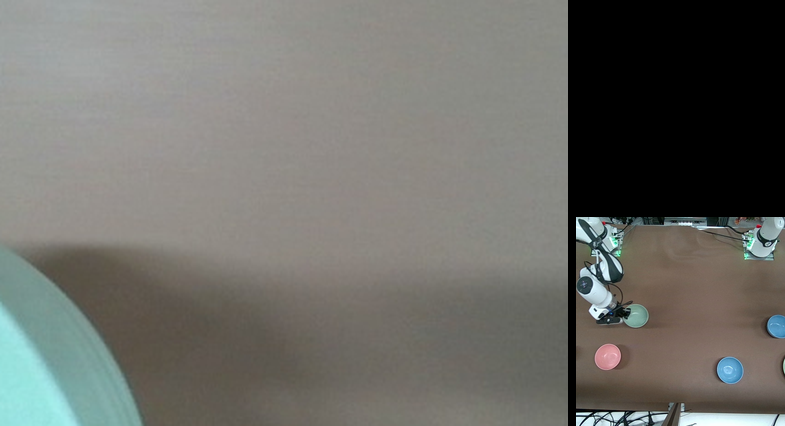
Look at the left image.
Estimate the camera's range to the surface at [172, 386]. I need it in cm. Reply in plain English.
The distance from the camera to the surface at [172, 386] is 20.8 centimetres.

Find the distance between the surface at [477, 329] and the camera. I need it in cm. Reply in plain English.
In this image, the depth of the surface at [477, 329] is roughly 20.3 centimetres.

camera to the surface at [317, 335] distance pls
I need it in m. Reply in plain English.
The z-distance from the camera to the surface at [317, 335] is 0.205 metres.

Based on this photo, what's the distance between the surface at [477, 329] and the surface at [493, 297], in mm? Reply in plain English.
In the real scene, the surface at [477, 329] and the surface at [493, 297] are separated by 10 millimetres, point to point.

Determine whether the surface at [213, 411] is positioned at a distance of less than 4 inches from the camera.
No

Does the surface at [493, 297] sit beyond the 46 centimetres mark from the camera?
No

